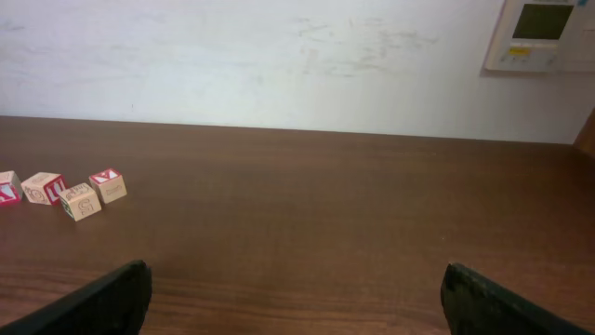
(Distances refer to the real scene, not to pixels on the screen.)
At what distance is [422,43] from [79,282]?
609mm

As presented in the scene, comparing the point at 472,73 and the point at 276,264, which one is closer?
the point at 276,264

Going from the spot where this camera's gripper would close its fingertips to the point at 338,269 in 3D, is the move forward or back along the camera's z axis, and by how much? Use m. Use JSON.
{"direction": "forward", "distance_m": 0.221}

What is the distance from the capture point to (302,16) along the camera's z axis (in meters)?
0.530

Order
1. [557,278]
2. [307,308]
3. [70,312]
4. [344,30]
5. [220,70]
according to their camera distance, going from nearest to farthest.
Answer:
1. [70,312]
2. [307,308]
3. [557,278]
4. [344,30]
5. [220,70]

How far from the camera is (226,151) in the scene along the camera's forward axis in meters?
0.538

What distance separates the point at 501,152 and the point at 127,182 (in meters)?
0.670

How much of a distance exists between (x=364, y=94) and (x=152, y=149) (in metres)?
0.410

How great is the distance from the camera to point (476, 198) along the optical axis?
17.39 inches

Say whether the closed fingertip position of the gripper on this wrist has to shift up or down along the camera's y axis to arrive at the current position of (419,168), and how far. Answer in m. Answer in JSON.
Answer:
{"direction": "up", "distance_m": 0.031}

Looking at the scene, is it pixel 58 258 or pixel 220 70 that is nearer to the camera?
pixel 58 258

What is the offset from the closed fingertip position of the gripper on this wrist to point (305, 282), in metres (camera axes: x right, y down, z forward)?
(0.011, 0.080, 0.204)

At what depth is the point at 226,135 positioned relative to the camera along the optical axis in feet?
1.951

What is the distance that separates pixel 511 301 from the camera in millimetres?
68

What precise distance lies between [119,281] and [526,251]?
426 millimetres

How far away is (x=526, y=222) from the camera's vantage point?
0.399m

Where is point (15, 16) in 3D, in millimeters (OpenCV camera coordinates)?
(-508, -273, 545)

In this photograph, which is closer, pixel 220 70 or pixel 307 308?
pixel 307 308

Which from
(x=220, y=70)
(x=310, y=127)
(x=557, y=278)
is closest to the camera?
(x=557, y=278)

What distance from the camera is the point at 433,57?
1.824ft

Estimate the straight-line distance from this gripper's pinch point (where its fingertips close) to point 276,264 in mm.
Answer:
233

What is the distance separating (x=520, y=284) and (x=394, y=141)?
1.130 feet

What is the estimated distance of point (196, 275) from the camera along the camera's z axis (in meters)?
0.300

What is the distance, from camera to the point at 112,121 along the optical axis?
0.630 m

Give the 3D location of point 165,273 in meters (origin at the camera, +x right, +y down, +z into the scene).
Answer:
(-0.129, 0.107, 0.300)

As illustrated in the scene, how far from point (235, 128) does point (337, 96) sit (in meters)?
0.217

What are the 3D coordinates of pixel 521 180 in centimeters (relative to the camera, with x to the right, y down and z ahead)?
(37.5, 2.4, 49.5)
